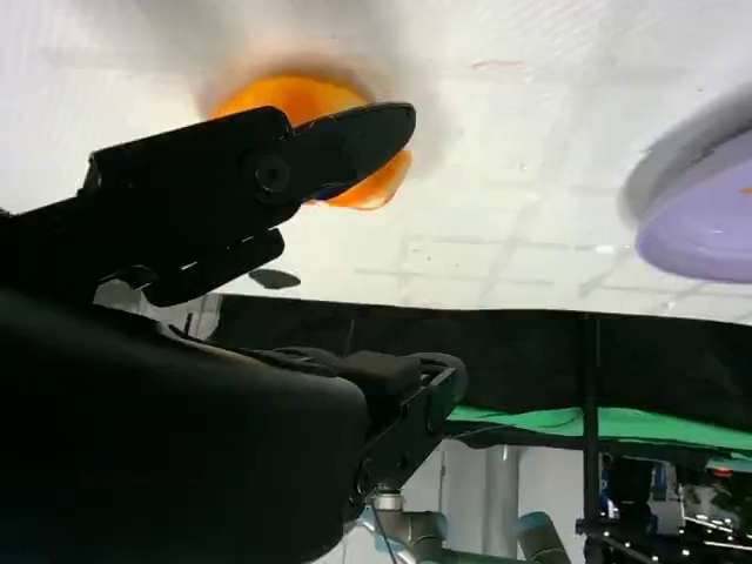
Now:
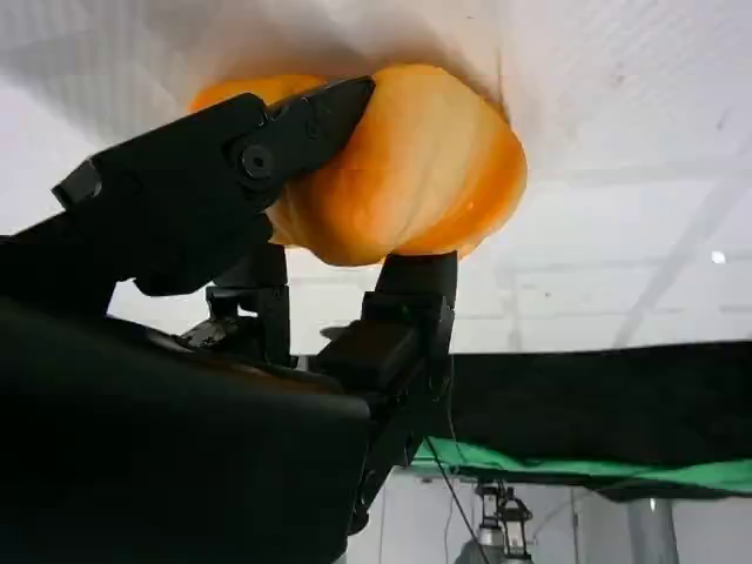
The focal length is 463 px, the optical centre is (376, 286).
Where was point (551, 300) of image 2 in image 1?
[431, 264]
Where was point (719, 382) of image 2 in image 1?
[556, 349]
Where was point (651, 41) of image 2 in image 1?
[483, 117]
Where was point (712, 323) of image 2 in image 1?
[539, 294]
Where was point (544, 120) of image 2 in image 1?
[428, 145]
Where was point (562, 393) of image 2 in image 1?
[440, 349]
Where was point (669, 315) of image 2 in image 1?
[511, 285]
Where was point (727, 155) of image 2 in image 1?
[530, 182]
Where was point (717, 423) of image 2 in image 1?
[550, 380]
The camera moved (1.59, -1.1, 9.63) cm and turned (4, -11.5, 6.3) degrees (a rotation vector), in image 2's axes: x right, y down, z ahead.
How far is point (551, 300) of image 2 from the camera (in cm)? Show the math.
Match in image 1: (431, 264)
Lens distortion: small
With the camera's turn undone = (431, 264) rotated by (-4, 11.5, -6.3) degrees = (527, 285)
Shift in x = 527 - 551 = -24 px
Pixels from centre = 527 - 376 = 151 px
Depth = (focal length · move right - pixels from centre · move ahead) / shift = (463 · 1.59 - 151 · 9.63) / (-24) = (736.17 - 1454.13) / (-24) = -717.96 / (-24) = 29.9 cm
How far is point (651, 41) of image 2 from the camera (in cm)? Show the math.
Match in image 1: (483, 117)
Lens distortion: small
With the camera's turn undone = (483, 117) rotated by (-4, 11.5, -6.3) degrees = (564, 127)
Shift in x = 564 - 651 = -87 px
Pixels from centre = 564 - 376 = 188 px
Depth = (focal length · move right - pixels from centre · move ahead) / shift = (463 · 1.59 - 188 · 9.63) / (-87) = (736.17 - 1810.44) / (-87) = -1074.27 / (-87) = 12.3 cm
